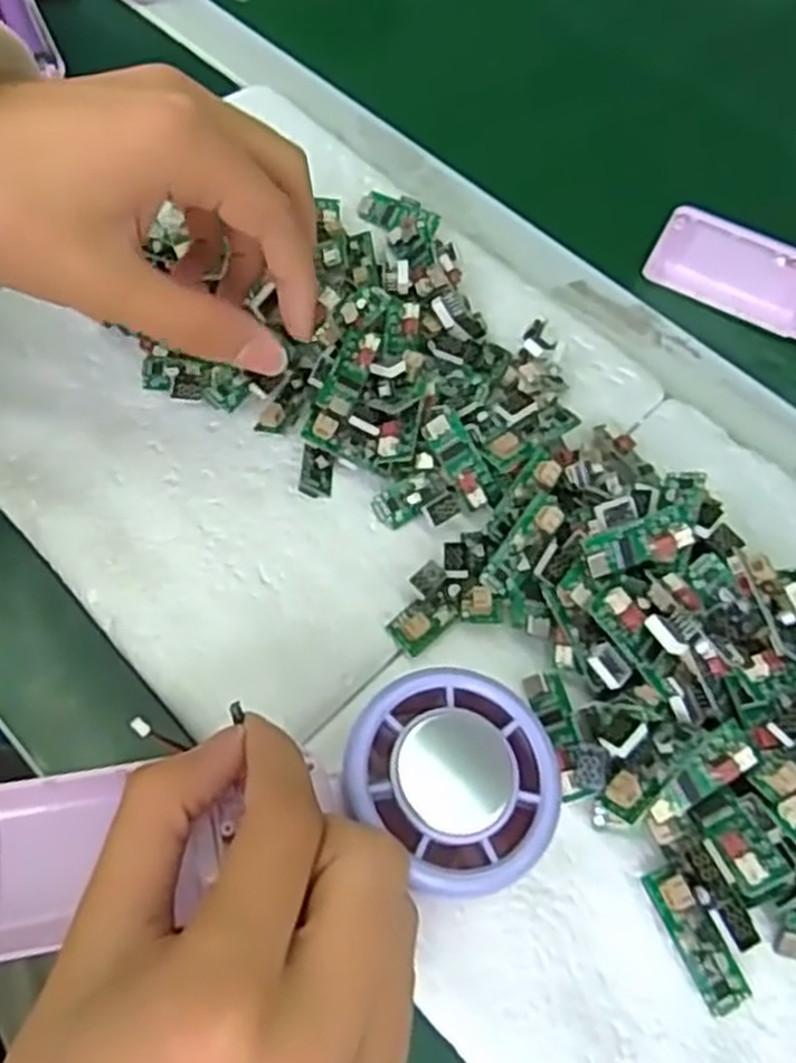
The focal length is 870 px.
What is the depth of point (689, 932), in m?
0.252
